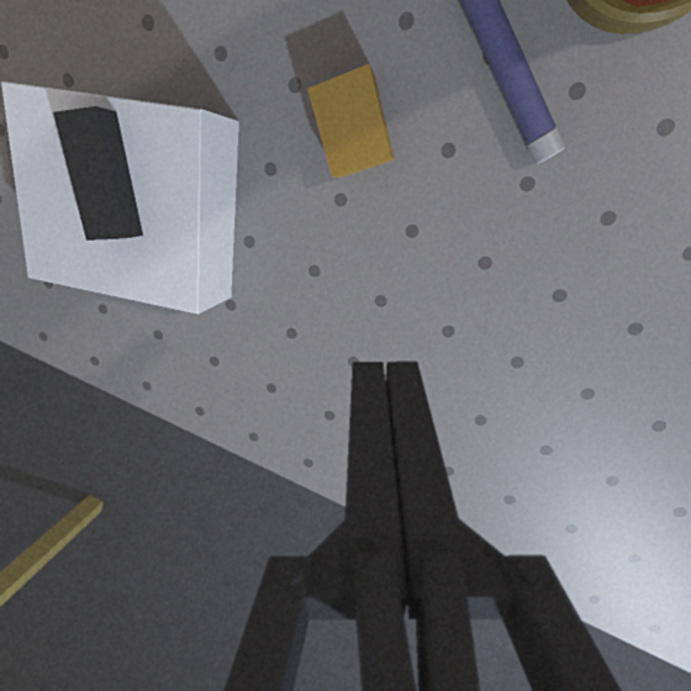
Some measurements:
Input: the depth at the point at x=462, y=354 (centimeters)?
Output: 30.9
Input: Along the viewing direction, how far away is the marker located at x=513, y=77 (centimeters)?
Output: 23.2
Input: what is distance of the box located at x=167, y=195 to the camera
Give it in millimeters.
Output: 262
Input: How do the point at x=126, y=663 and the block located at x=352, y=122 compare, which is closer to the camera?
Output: block located at x=352, y=122
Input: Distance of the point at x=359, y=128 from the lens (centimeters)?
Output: 25.1
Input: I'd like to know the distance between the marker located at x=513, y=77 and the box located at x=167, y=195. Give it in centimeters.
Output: 21.2
